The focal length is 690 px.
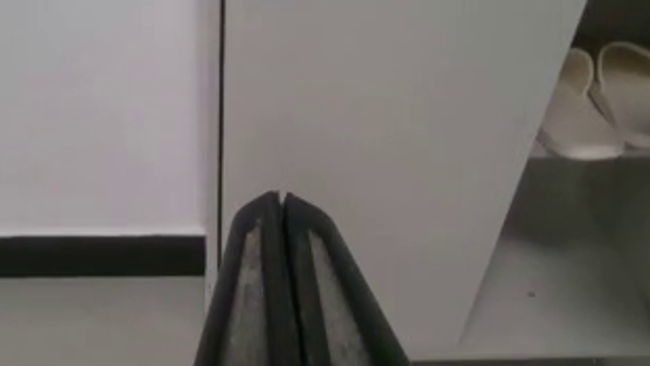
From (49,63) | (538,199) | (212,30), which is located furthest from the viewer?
(538,199)

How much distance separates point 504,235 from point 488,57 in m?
0.36

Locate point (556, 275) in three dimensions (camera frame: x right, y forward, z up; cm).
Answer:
(23.6, 74.7, -9.7)

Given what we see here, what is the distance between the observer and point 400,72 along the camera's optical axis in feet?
1.47

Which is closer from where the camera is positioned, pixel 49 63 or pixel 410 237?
pixel 410 237

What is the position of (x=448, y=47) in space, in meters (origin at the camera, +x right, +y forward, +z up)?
(0.073, 0.445, 0.082)

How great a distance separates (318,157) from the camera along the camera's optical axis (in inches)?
18.75

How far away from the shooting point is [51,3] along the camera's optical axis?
0.63m

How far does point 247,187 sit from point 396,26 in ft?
0.47

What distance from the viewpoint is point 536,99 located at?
1.583 ft

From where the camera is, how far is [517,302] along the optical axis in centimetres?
71.3

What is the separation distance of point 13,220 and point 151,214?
0.16 m

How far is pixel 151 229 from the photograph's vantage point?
0.80 metres

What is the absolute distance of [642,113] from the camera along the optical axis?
619mm

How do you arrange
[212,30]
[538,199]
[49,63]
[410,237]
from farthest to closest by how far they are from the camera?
[538,199]
[49,63]
[410,237]
[212,30]

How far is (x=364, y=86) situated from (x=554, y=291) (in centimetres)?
38.7

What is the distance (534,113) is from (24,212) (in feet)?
1.84

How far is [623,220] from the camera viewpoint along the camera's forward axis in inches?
30.47

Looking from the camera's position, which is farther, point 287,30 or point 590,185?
point 590,185

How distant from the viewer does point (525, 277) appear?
0.74 meters

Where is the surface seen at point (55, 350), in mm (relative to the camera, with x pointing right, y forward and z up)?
(-305, 734, -188)

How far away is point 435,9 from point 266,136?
0.13m

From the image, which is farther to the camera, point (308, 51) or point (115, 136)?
point (115, 136)
